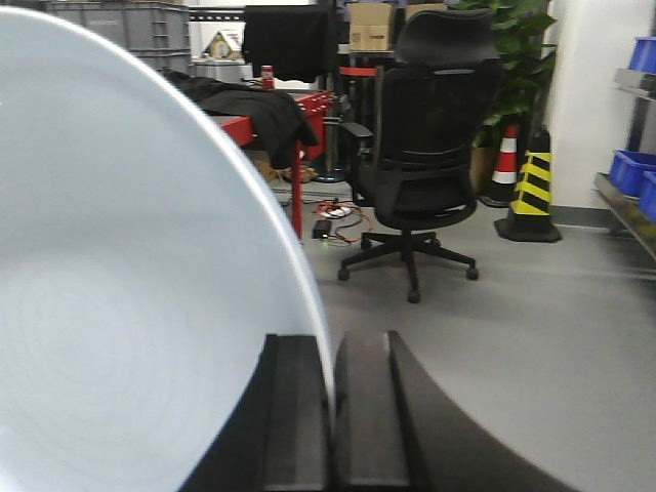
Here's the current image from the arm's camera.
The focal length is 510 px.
**Question:** I want to know how far the spot at (544, 393) is from the camera. Round it. Spell it out.
**Answer:** one hundred sixty-one centimetres

**Question:** Give me the depth of the spot at (450, 423). Round it. Spell it out.
**Answer:** eight centimetres

**Question:** The plate near (133, 286) or the spot at (349, 434), farther from camera?
**Answer:** the plate near (133, 286)

**Question:** What distance is there between the plate near (133, 286) and the spot at (544, 393)? Round it. Spell it out.
**Answer:** one hundred seventy-one centimetres

**Question:** How much is the distance from the spot at (349, 434) to the spot at (584, 55)? Round it. Spell it out.
**Answer:** three hundred thirteen centimetres

**Question:** Is the gap between the camera and the spot at (624, 95) smaller than 600 centimetres? Return a boolean.
**Answer:** true

**Question:** Quick one: depth of the spot at (584, 55)? Round it. Spell it out.
**Answer:** two hundred seventy-three centimetres

